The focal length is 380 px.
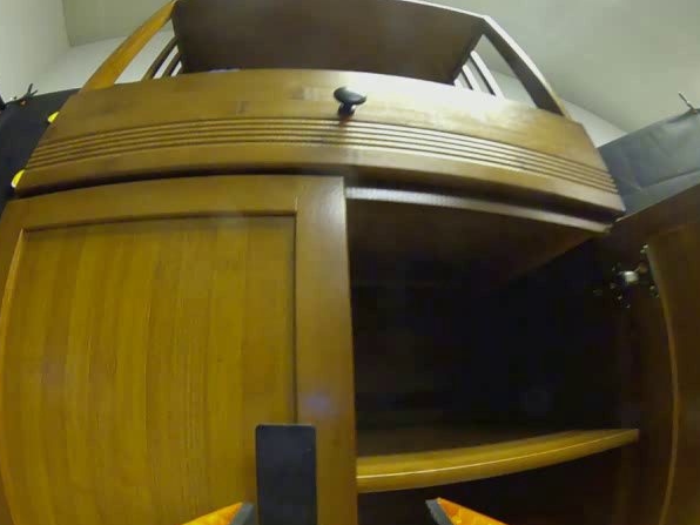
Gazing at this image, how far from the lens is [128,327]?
0.613 ft

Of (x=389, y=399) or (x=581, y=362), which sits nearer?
(x=581, y=362)

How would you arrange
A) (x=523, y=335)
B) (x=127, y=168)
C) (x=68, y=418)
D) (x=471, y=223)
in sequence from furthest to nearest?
(x=523, y=335)
(x=471, y=223)
(x=127, y=168)
(x=68, y=418)

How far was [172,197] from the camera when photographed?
8.74 inches

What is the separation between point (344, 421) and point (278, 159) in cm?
19.5

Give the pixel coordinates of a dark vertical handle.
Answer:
[288, 520]

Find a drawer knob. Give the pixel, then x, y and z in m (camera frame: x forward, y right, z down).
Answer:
[349,98], at (0.272, 0.001, -0.149)

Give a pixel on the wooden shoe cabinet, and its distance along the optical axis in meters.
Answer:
(316,133), 0.268 meters

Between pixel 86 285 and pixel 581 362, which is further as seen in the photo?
pixel 581 362

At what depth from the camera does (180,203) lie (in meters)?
0.22

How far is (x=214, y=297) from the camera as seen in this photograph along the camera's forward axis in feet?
0.66

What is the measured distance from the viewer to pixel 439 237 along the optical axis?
349 mm

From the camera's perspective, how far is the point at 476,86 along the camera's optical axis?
2.259 feet

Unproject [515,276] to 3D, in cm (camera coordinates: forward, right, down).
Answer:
(47.8, 22.4, 1.4)

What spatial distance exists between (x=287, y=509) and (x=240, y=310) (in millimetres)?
122

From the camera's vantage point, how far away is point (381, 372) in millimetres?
547

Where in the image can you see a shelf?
(492, 450)

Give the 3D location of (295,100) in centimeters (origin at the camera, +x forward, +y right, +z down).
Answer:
(28.7, -4.3, -15.6)

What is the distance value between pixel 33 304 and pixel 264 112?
0.23 m

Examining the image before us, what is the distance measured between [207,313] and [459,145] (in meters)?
0.24

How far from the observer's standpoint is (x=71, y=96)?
27.2 centimetres
